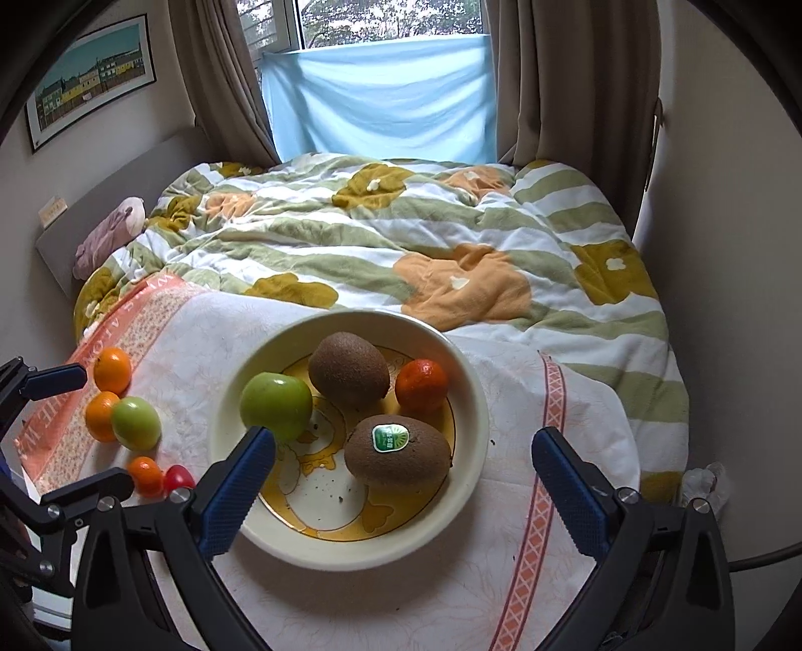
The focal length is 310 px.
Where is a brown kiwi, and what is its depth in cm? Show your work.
Location: (349, 371)
Edges: (316, 349), (385, 395)
Apparent span = √((385 − 316)² + (395 − 349)²) = 83 px
Real span ≈ 5.9 cm
Distance = focal length × real span ÷ apparent span = 310 × 5.9 ÷ 83 = 22.0 cm
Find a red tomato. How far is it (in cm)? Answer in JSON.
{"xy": [176, 475], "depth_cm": 17.7}
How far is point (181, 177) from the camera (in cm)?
99.2
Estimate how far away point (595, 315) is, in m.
0.490
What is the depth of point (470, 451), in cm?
17.7
